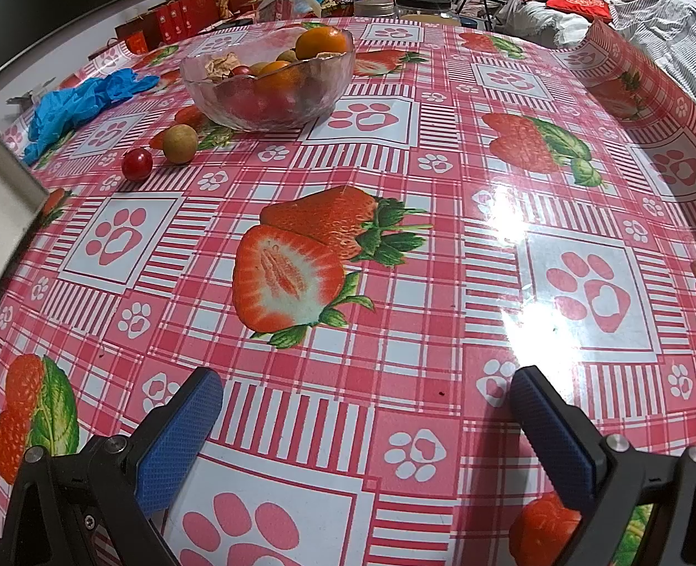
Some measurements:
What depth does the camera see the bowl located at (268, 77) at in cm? 16.1
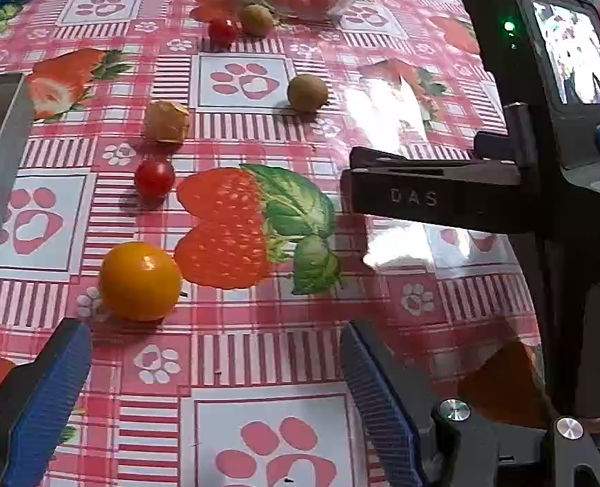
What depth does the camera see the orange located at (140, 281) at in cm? 15.8
